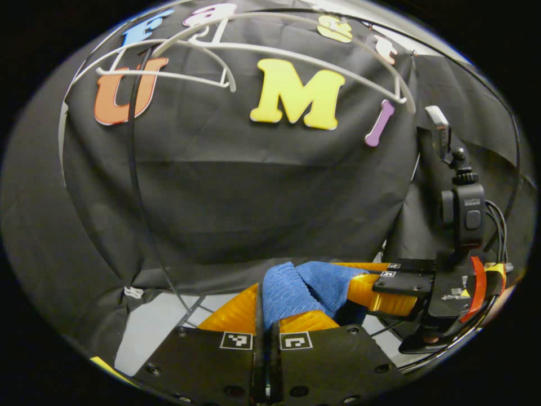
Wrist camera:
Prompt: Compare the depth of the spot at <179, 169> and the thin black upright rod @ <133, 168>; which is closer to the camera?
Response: The thin black upright rod @ <133, 168>.

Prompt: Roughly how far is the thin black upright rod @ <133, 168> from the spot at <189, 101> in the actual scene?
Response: 28.4 cm.

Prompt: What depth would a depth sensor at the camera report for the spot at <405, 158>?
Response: 62.9 cm.

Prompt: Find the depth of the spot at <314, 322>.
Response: 7.5 cm.

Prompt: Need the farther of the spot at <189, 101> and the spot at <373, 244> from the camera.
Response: The spot at <373, 244>.

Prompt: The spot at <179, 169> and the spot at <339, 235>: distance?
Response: 69.7 cm.

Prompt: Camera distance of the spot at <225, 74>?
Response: 41.0 cm.

